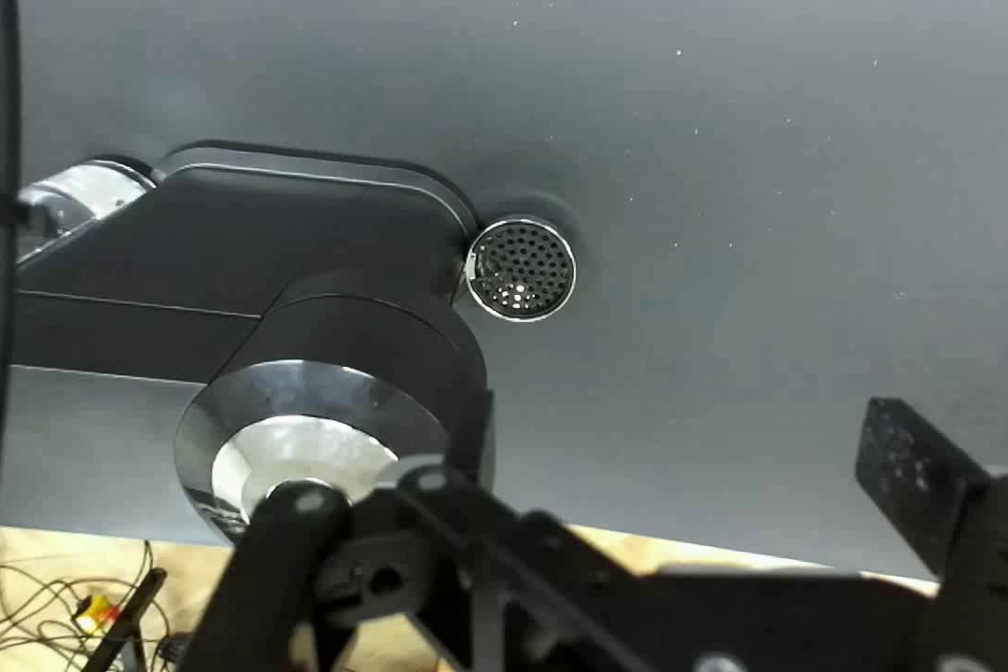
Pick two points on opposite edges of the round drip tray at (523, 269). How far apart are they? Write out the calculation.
True size ≈ 8.6 cm
Opposite edges: (521, 218), (521, 319)
Size in pixels = 319 - 218 = 101 px
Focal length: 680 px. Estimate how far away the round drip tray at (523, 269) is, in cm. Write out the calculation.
Distance from the camera = focal length × true size / size in pixels = 680 × 8.6 / 101 = 57.9 cm
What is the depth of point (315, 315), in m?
0.33
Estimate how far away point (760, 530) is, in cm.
71.0
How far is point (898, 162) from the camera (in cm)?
52.3
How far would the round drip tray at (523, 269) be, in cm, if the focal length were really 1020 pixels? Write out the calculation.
Distance from the camera = focal length × true size / size in pixels = 1020 × 8.6 / 101 = 86.9 cm
